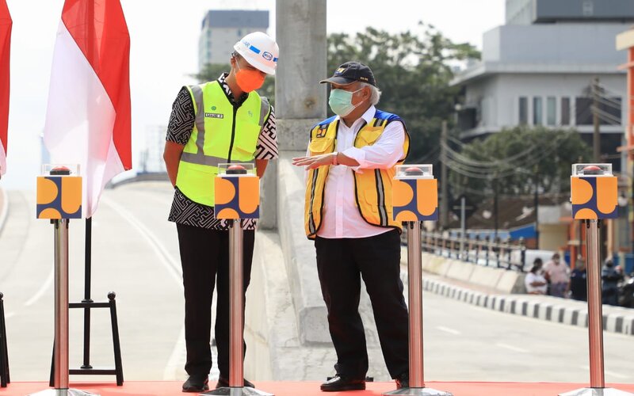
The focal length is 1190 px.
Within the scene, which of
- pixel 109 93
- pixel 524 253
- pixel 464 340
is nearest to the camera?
pixel 109 93

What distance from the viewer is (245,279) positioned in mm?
6176

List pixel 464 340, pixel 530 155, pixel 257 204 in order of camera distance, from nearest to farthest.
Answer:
pixel 257 204 < pixel 464 340 < pixel 530 155

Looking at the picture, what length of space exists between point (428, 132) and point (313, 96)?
54.8 metres

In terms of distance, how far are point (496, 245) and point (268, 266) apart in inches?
829

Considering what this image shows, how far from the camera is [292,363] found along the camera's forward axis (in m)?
8.66

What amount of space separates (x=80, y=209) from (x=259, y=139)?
1.17 m

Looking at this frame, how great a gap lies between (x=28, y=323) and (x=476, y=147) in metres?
43.7

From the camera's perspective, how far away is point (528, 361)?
14586 mm

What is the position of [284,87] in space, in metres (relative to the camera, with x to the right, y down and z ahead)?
(-0.30, -1.05, 11.28)

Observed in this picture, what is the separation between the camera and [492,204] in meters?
56.2

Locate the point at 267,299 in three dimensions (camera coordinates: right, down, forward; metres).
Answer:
(-0.41, 0.83, 9.74)

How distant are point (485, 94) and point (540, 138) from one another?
11632 millimetres

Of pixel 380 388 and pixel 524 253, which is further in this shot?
pixel 524 253

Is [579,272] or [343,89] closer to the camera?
[343,89]

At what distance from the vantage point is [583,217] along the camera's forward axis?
231 inches

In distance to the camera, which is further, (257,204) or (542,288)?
(542,288)

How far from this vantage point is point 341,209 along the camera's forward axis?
6.29 meters

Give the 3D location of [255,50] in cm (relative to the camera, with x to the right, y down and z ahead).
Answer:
(-32, -76, 613)

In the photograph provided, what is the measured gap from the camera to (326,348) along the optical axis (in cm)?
883

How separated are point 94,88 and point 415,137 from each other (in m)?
59.6

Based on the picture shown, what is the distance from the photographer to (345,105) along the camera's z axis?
6293mm

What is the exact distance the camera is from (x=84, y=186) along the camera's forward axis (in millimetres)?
6754
